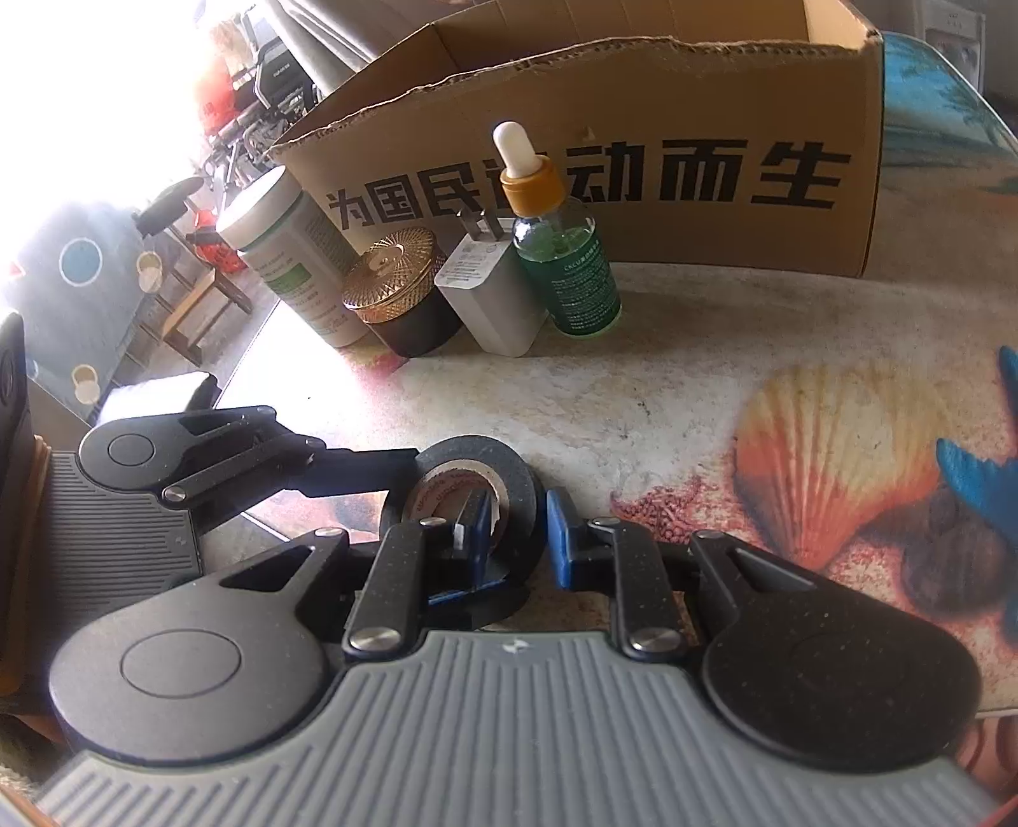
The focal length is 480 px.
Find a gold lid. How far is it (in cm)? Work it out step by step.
Pixel: (390, 280)
Edge pixels: (356, 313), (434, 235)
Apparent size = √((434 - 356)² + (313 - 235)²) = 110 px
Actual size ≈ 5.5 cm
Depth = focal length · actual size / apparent size = 480 · 5.5 / 110 = 24.0 cm
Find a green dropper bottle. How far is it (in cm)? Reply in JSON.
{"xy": [557, 239], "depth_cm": 17.3}
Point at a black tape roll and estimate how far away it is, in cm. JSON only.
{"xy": [453, 466], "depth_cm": 16.7}
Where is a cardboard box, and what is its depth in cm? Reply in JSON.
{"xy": [716, 130], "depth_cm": 14.3}
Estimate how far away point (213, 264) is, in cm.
174.7
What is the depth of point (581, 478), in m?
0.178
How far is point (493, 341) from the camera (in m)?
0.218
